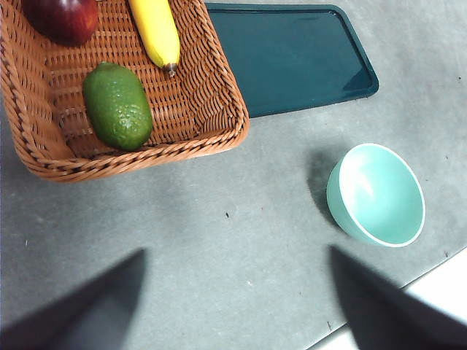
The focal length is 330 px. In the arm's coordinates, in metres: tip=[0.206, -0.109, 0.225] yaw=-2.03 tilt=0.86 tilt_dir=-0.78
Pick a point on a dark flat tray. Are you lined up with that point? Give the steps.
Dark flat tray: pixel (292, 58)
Spot straight below the gripper: (161, 301)
Gap right in the picture ~ 0.147 m
Gap up in the picture ~ 0.320 m
Picture right, in the arm's axes = (cos(yaw), sin(yaw)) = (cos(-2.03), sin(-2.03)) = (-0.443, -0.896)
Picture up, in the arm's axes = (-sin(yaw), cos(yaw)) = (0.896, -0.443)
Move = gap right * picture right + gap up * picture up = 0.147 * (-0.443, -0.896) + 0.320 * (0.896, -0.443) = (0.222, -0.273) m
New position = tip + move = (0.206, -0.109) + (0.222, -0.273) = (0.428, -0.382) m
Length of the move = sqrt(0.222**2 + (-0.273)**2) = 0.352 m
Lined up (within 0.02 m)? 0.352 >= 0.02, so no
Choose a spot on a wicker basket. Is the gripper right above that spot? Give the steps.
Wicker basket: pixel (147, 157)
Spot straight below the gripper: (161, 301)
Gap right in the picture ~ -0.033 m
Gap up in the picture ~ 0.105 m
Picture right, in the arm's axes = (cos(yaw), sin(yaw)) = (cos(-2.03), sin(-2.03)) = (-0.443, -0.896)
Picture up, in the arm's axes = (-sin(yaw), cos(yaw)) = (0.896, -0.443)
Move = gap right * picture right + gap up * picture up = -0.033 * (-0.443, -0.896) + 0.105 * (0.896, -0.443) = (0.109, -0.017) m
New position = tip + move = (0.206, -0.109) + (0.109, -0.017) = (0.315, -0.126) m
Length of the move = sqrt(0.109**2 + (-0.017)**2) = 0.110 m
Lined up (within 0.02 m)? 0.110 >= 0.02, so no
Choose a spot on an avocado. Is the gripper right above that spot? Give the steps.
Avocado: pixel (117, 106)
Spot straight below the gripper: (161, 301)
Gap right in the picture ~ -0.062 m
Gap up in the picture ~ 0.145 m
Picture right, in the arm's axes = (cos(yaw), sin(yaw)) = (cos(-2.03), sin(-2.03)) = (-0.443, -0.896)
Picture up, in the arm's axes = (-sin(yaw), cos(yaw)) = (0.896, -0.443)
Move = gap right * picture right + gap up * picture up = -0.062 * (-0.443, -0.896) + 0.145 * (0.896, -0.443) = (0.157, -0.009) m
New position = tip + move = (0.206, -0.109) + (0.157, -0.009) = (0.363, -0.118) m
Length of the move = sqrt(0.157**2 + (-0.009)**2) = 0.157 m
Lined up (within 0.02 m)? 0.157 >= 0.02, so no
